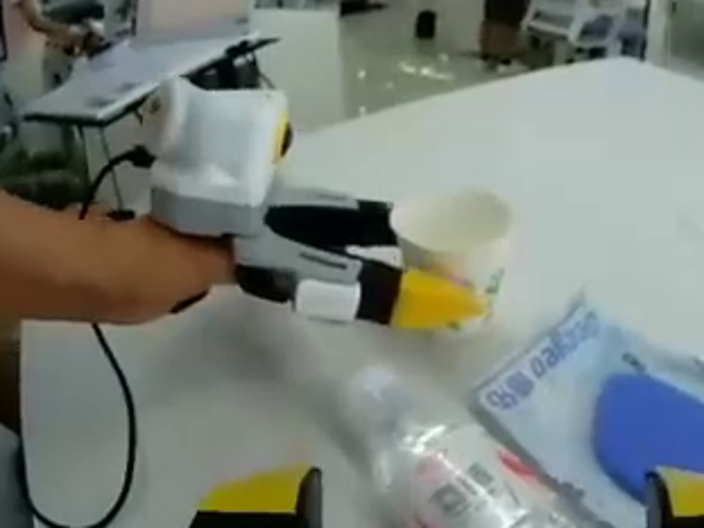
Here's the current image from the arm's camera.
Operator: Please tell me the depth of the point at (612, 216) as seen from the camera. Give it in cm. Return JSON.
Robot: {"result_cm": 38.6}
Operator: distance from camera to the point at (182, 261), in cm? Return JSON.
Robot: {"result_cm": 23.7}
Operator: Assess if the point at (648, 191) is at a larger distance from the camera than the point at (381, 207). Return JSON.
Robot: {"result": true}
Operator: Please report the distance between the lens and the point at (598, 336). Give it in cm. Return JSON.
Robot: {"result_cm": 26.3}
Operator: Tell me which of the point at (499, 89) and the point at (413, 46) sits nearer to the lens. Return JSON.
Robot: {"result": "point at (499, 89)"}
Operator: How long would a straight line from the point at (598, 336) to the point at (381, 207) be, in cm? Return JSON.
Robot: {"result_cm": 16.4}
